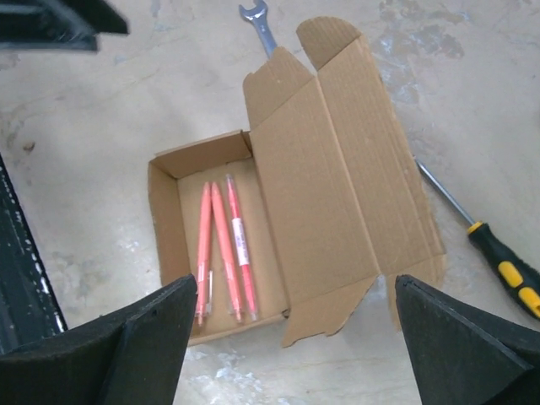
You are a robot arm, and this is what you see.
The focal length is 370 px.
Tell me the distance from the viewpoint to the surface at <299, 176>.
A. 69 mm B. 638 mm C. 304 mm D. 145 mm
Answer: C
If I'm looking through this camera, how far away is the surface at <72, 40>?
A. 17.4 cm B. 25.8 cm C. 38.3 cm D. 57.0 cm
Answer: B
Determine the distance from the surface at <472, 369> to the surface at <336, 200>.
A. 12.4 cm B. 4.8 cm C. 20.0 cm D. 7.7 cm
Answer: C
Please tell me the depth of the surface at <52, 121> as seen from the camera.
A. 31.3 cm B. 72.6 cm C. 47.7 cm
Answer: C
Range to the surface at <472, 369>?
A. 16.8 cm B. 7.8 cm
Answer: B
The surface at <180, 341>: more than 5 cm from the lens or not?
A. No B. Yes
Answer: B
